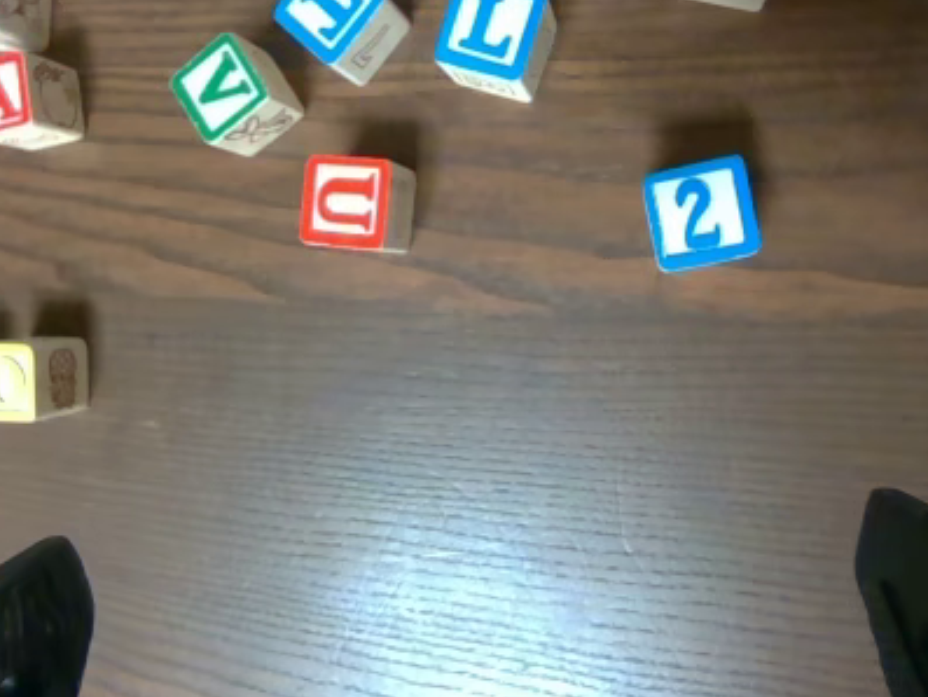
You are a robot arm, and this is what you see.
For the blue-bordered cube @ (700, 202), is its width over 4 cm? No
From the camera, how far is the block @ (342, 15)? 25.2 cm
